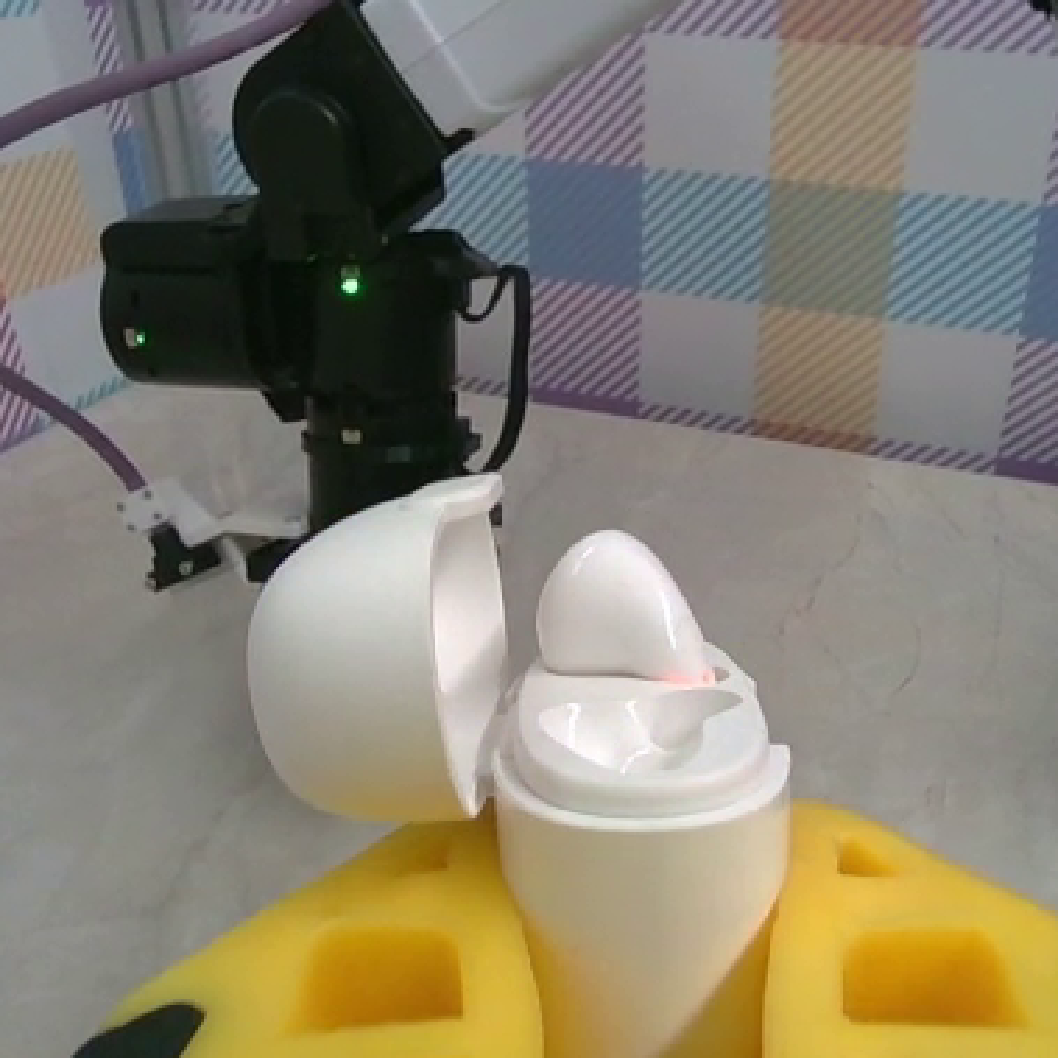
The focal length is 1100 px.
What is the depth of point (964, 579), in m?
0.599
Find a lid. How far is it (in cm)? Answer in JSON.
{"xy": [375, 629], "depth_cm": 6.7}
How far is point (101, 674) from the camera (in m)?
0.515
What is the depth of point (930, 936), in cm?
6.8
